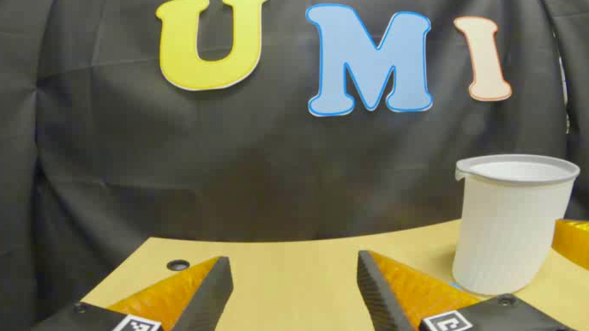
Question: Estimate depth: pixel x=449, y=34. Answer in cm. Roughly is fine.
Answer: 68 cm

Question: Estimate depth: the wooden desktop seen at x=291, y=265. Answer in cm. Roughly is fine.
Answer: 64 cm

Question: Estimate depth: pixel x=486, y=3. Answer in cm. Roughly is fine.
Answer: 65 cm

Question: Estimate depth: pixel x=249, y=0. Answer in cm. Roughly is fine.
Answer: 65 cm

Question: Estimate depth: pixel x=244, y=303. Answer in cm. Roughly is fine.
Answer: 48 cm

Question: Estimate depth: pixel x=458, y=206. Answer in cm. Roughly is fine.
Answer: 78 cm

